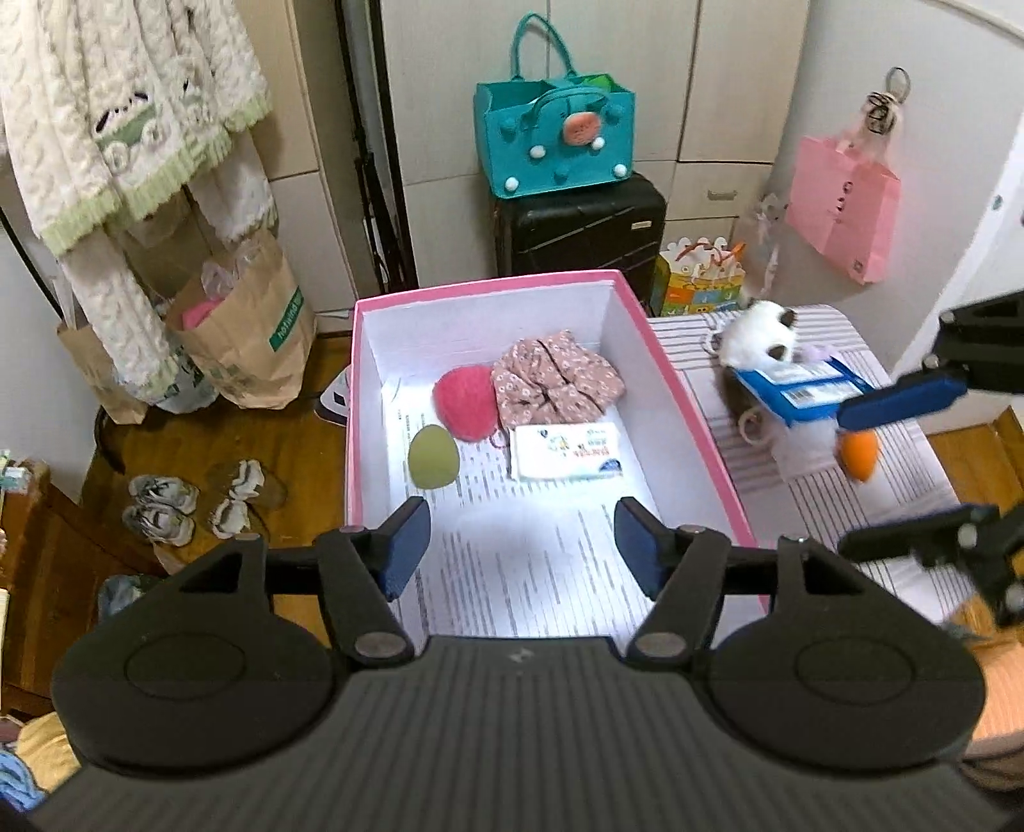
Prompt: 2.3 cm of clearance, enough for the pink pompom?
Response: No

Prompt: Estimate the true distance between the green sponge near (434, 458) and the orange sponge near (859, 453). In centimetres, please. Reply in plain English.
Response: Around 36.8 cm, point to point.

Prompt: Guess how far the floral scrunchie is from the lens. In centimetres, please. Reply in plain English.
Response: Depth: 38.2 cm.

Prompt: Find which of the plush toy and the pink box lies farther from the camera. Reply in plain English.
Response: The plush toy is farther.

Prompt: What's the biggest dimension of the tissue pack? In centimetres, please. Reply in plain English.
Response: It's 8.1 cm long.

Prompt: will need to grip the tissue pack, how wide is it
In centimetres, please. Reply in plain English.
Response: 4.3 cm, roughly.

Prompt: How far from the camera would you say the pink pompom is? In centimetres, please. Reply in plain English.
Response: Somewhere near 36.6 cm.

